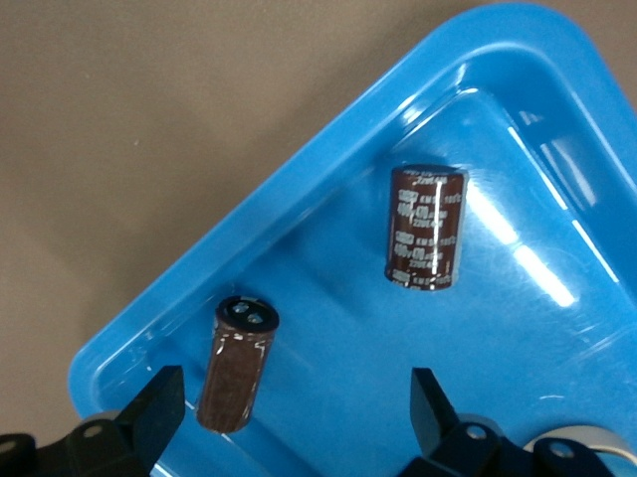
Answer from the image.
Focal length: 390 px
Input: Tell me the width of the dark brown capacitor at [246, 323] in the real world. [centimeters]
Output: 2.3 centimeters
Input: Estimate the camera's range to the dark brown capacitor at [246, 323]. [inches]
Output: 6.7 inches, roughly.
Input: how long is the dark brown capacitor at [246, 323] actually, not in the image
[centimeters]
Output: 6.4 centimeters or so.
